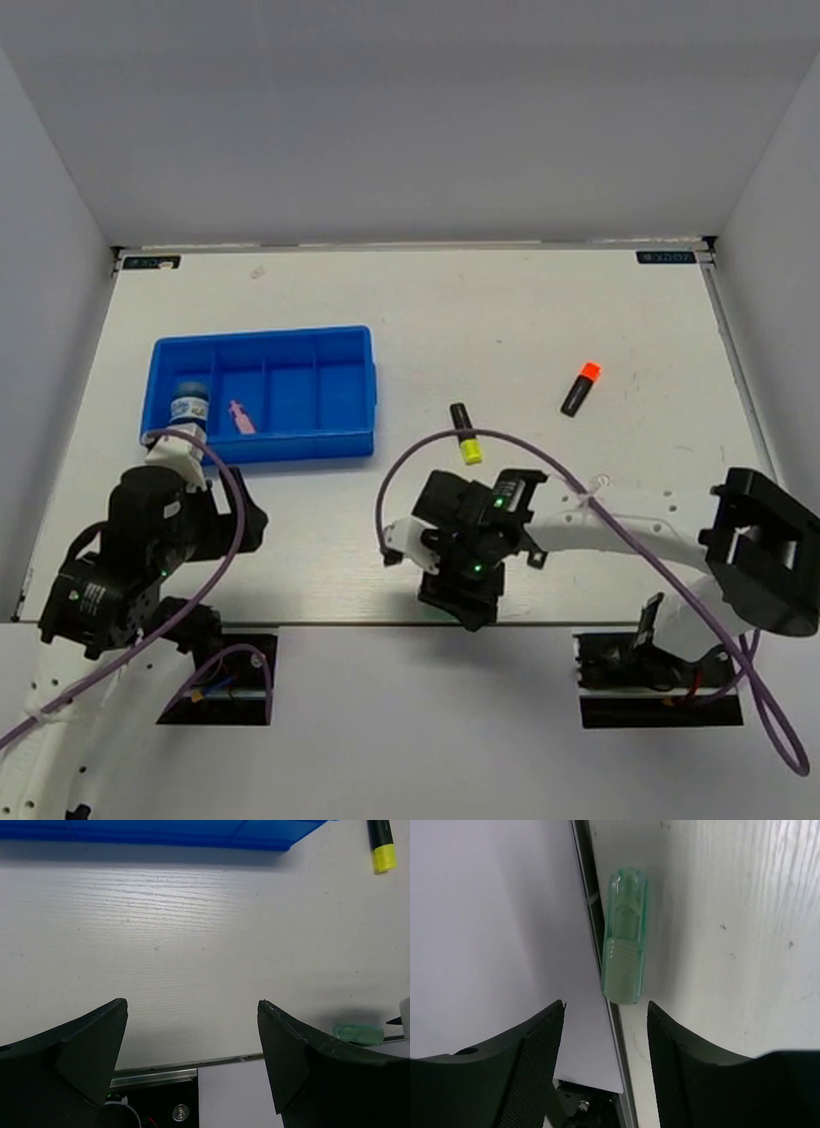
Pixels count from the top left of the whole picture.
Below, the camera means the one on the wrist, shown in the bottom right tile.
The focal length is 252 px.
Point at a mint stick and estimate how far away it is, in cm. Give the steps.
Pixel: (624, 945)
Endpoints: (619, 1004), (629, 868)
Size in the image = √((629 − 619)² + (1004 − 868)²) = 136 px
Physical size ≈ 8.3 cm
Depth = focal length × physical size ÷ size in the image = 252 × 8.3 ÷ 136 = 15.4 cm
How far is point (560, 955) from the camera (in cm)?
17.6
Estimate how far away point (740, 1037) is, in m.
0.172
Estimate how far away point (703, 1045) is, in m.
0.084
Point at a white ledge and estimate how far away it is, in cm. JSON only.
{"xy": [493, 916], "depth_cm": 17.4}
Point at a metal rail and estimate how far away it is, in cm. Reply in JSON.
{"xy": [593, 922], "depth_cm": 15.7}
